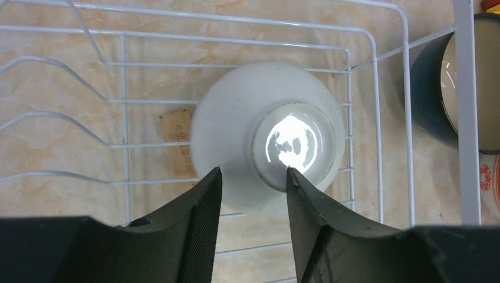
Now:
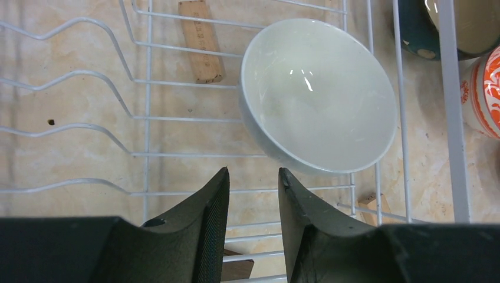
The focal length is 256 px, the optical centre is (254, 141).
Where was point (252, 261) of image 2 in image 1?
out of view
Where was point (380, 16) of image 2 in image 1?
[391, 86]
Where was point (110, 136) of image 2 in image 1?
hidden
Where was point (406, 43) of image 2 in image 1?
[420, 128]
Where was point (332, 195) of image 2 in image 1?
out of view
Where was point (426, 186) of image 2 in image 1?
hidden
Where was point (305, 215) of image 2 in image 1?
on the gripper
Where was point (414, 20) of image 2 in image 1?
[430, 115]
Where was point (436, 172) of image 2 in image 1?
hidden
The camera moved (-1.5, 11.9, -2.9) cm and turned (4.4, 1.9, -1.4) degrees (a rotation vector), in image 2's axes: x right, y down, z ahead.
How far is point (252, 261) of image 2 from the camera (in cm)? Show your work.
Match in image 1: out of view, so can't triangulate
Estimated depth ~ 23.0 cm
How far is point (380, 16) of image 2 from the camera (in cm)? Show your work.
Match in image 1: (391, 86)
Lens distortion: small
Corrected for the turn = (391, 86) rotated by (-4.4, -1.9, 1.4) degrees = (380, 110)
Disparity in y = 110 - 16 = 94 px
Pixels from centre = 110 - 141 = -31 px
Depth = (focal length * move down - pixels from centre * move ahead) / disparity = (256 * 11.9 - (-31) * (-2.9)) / 94 = (3046.4 - 89.9) / 94 = 2956.5 / 94 = 31.5 cm
